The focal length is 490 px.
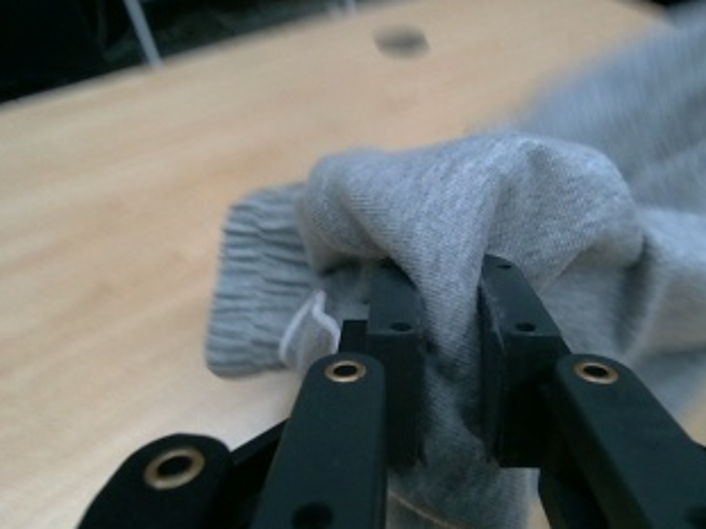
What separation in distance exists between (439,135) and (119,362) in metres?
0.264

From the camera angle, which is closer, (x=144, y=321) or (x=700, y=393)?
(x=700, y=393)

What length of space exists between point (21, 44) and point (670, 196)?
187.7 centimetres

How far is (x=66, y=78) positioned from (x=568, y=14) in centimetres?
166.6

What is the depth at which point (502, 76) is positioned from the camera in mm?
431

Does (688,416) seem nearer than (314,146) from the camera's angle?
Yes

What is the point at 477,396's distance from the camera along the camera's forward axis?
0.303ft

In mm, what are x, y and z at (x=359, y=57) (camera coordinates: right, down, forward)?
(7, -195, 466)

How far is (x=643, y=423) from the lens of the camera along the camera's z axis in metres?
0.058

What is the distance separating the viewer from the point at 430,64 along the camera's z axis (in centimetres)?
45.0

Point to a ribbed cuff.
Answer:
(253, 300)

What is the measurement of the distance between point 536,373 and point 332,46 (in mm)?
472

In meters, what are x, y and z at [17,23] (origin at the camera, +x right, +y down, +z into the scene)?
(-0.986, -0.710, 1.532)

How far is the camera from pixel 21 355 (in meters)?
0.265

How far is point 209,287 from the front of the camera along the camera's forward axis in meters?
0.288

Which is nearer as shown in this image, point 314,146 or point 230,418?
point 230,418

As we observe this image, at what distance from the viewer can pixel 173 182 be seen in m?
0.355

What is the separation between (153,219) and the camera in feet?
1.084
